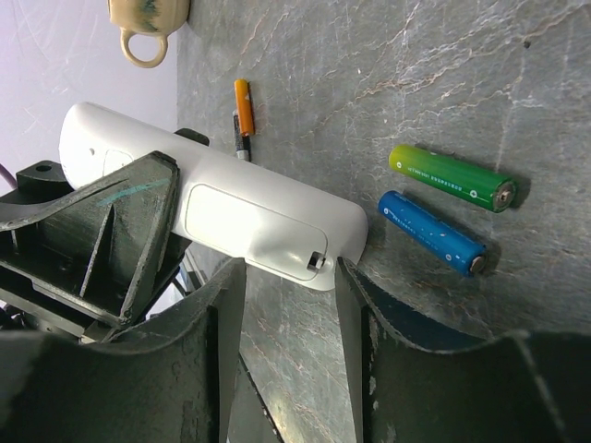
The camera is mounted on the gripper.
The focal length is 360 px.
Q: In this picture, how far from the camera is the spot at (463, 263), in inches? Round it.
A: Approximately 4in.
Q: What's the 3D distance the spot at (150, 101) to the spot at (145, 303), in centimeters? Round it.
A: ~50cm
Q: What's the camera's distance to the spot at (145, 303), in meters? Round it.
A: Maybe 0.17m.
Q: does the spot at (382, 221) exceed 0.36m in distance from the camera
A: no
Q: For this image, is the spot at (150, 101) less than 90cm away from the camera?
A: yes
